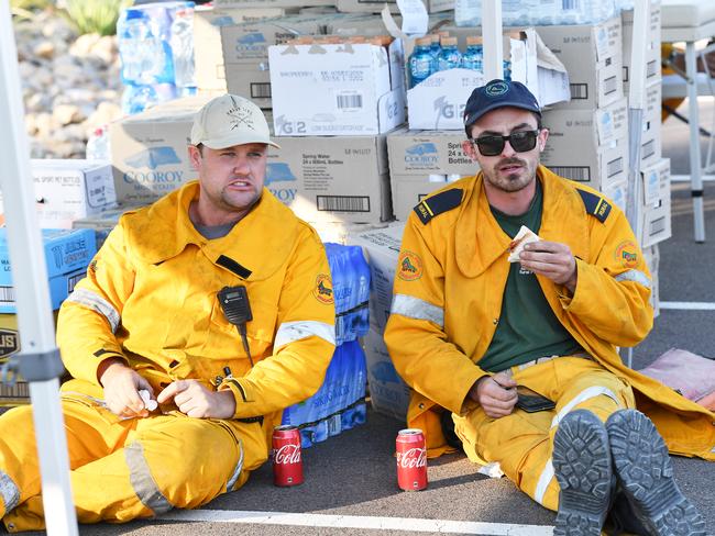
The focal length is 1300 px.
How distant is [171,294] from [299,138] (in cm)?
160

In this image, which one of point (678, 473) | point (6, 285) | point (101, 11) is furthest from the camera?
point (101, 11)

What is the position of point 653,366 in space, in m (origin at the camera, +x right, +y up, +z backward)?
(1.33, -0.44, -5.83)

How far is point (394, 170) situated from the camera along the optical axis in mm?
6359

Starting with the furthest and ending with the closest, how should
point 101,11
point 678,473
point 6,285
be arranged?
point 101,11
point 6,285
point 678,473

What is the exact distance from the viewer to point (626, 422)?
4.16 m

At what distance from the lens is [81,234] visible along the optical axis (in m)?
6.22

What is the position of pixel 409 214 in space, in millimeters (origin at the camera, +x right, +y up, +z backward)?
(234, 239, -5801)

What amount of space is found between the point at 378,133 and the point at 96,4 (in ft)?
38.3

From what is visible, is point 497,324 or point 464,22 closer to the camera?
point 497,324

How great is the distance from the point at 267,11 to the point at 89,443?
3.48 m

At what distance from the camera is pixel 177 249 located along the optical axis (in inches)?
203

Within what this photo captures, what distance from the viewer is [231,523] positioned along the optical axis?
4812mm

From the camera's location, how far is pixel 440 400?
505 cm

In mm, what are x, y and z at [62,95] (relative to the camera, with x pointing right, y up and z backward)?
(-3595, 2109, -15766)

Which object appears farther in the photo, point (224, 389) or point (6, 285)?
point (6, 285)

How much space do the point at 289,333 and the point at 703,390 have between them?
1830 millimetres

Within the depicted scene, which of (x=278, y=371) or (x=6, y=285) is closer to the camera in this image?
(x=278, y=371)

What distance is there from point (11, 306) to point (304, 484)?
1.77 m

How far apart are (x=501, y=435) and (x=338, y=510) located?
2.22ft

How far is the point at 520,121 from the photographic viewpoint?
5.03 metres

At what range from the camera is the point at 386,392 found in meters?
6.00

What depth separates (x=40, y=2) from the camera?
18.0m
